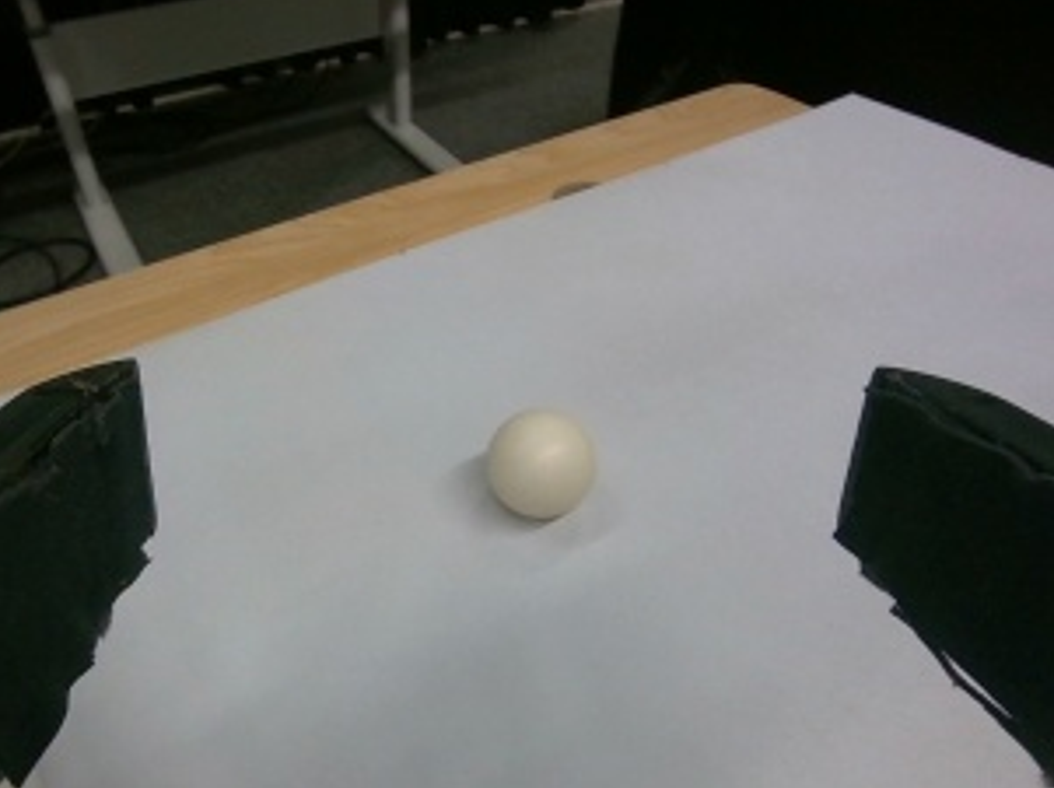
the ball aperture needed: 4.0 cm
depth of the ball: 26.6 cm
